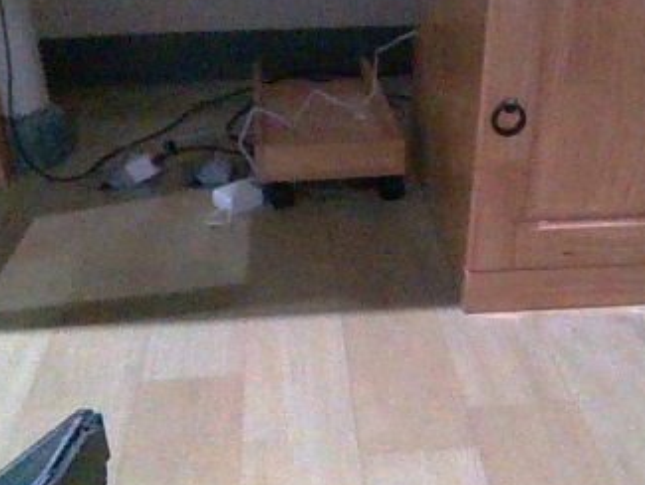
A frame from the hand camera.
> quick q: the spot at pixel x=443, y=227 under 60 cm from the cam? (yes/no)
No.
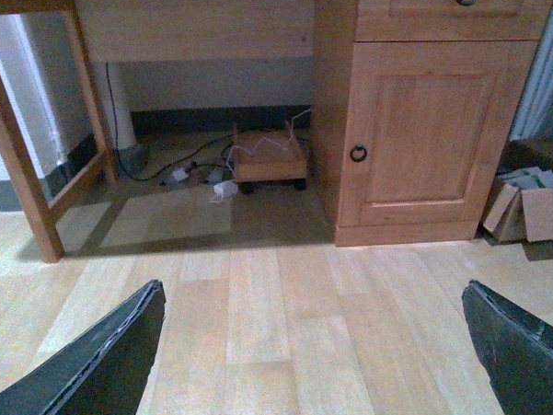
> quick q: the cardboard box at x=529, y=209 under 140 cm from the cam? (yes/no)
Yes.
